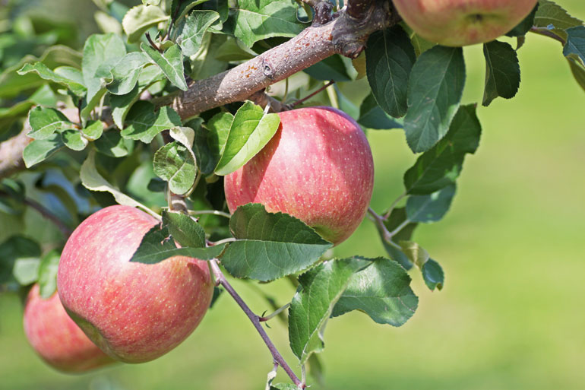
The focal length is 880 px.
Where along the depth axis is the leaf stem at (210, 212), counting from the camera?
The depth is 48.2 cm.
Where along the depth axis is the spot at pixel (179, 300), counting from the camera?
The depth is 47.0 cm.
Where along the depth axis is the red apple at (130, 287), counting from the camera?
The depth is 46.4 cm.
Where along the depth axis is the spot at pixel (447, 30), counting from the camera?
The depth is 37.2 cm.
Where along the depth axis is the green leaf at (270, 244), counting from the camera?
The depth is 43.4 cm.
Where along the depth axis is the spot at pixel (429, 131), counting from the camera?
The depth is 39.7 cm.
